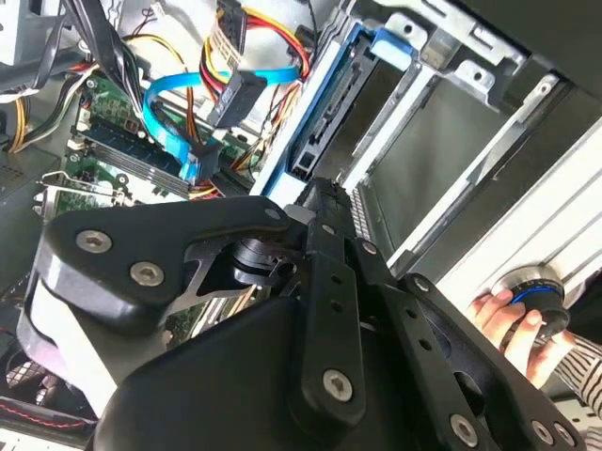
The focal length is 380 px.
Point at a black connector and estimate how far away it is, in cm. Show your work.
Pixel: (245, 86)
Opposite edges: (222, 127), (253, 73)
Apparent size = √((253 − 222)² + (127 − 73)²) = 62 px
Real size ≈ 2.3 cm
Distance from the camera = focal length × real size / apparent size = 380 × 2.3 / 62 = 14.1 cm
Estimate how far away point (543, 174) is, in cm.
15.8
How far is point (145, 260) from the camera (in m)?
0.073
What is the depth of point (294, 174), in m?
0.185
